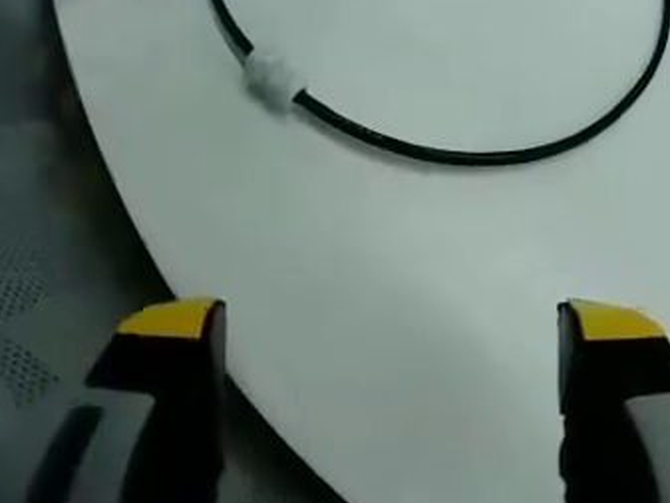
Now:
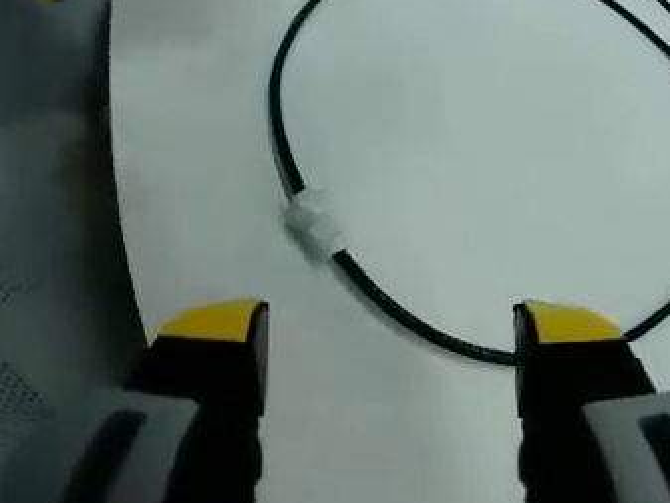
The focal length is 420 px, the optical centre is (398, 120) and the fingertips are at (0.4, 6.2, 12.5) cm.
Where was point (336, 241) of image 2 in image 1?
[294, 83]
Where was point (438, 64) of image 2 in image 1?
out of view
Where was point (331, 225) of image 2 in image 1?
[286, 70]
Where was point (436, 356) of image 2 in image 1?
[410, 170]
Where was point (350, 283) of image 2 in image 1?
[314, 118]
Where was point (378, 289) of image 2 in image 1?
[341, 116]
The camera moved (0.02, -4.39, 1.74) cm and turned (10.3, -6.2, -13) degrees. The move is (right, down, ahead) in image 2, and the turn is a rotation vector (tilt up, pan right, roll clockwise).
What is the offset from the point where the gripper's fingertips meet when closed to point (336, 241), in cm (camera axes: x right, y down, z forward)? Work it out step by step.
Match in image 1: (294, 83)
Lens distortion: small
Corrected for the turn = (294, 83) rotated by (-10.3, 6.2, 13) degrees = (343, 141)
Shift in y = 141 − 241 = -100 px
Pixels from centre = 141 − 120 = 21 px
Depth = (focal length × move down − pixels from centre × move ahead) / shift = (420 × (-4.39) − 21 × 1.74) / (-100) = (-1843.8 − 36.54) / (-100) = -1880.34 / (-100) = 18.8 cm
Right of the camera ≈ -2.9 cm
Down from the camera ≈ 5.6 cm
Offset = (right, down, depth) − fingertips = (-2.9, 5.6, 18.8) − (0.4, 6.2, 12.5) = (-3.3, -0.6, 6.3) cm
Would the fingertips close on that exact spot? no
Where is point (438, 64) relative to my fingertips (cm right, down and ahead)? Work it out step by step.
Match in image 1: out of view, so can't triangulate
Depth by eye ≈ 26.4 cm
Right of the camera = (x − centre x) × depth / focal length = (438 − 398) × 26.4 / 420 = 2.5 cm
Down from the camera = (y − centre y) × depth / focal length = (64 − 120) × 26.4 / 420 = -3.5 cm
Offset = (right, down, depth) − fingertips = (2.5, -3.5, 26.4) − (0.4, 6.2, 12.5) = (2.1, -9.7, 13.9) cm
Would the fingertips close on that exact spot? no
